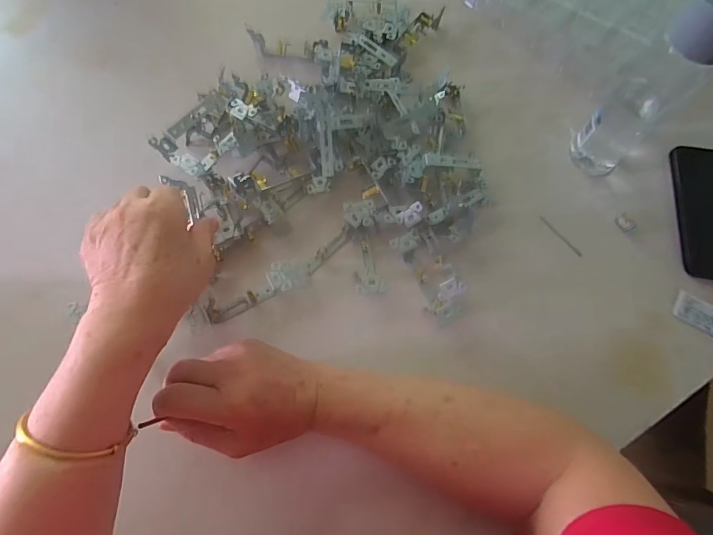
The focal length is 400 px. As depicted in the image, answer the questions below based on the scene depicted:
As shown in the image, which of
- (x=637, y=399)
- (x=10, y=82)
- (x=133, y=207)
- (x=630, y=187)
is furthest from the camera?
(x=10, y=82)

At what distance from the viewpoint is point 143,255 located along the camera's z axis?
0.29 metres

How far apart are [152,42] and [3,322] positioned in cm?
39.1

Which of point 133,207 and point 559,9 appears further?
point 559,9

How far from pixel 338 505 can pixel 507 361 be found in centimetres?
20.7

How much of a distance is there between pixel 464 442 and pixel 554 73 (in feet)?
1.53

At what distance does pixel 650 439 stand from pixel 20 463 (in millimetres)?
900

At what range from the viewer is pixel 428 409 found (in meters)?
0.33

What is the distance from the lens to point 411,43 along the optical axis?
523 mm

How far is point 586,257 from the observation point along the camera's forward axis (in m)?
0.43

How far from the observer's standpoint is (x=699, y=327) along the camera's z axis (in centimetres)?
41.5

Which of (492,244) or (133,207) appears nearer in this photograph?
(133,207)

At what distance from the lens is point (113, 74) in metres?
0.53

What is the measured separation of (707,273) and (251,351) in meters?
0.54

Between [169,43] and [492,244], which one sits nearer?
[492,244]

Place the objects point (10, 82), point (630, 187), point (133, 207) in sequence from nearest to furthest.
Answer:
1. point (133, 207)
2. point (630, 187)
3. point (10, 82)

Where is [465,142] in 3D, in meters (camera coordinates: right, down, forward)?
(0.132, -0.152, 0.484)

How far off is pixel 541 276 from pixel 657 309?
12.0 centimetres

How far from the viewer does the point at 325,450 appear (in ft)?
1.20

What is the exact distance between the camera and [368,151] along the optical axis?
460 mm

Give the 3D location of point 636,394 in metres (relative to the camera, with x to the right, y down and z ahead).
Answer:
(0.273, 0.124, 0.383)

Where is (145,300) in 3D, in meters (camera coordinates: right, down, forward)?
(-0.146, 0.023, 0.279)

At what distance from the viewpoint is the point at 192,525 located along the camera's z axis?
1.143ft
